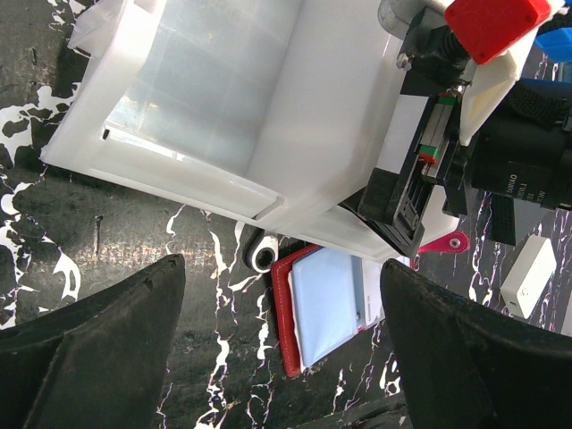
Between the surface at [541, 254] and the surface at [50, 27], the nearer to the camera turns out to be the surface at [50, 27].
The real-world distance between the surface at [50, 27] and the surface at [134, 170] is approximately 0.082 m.
With the surface at [459, 96] set to zero depth, the surface at [354, 169] sits at 0.034 m.
The depth of the surface at [38, 133] is 0.182 m.
Of the surface at [134, 170] and the surface at [226, 242], the one farther from the camera is the surface at [226, 242].
The distance separating the surface at [354, 169] and the surface at [38, 133] is roughly 0.153 m.
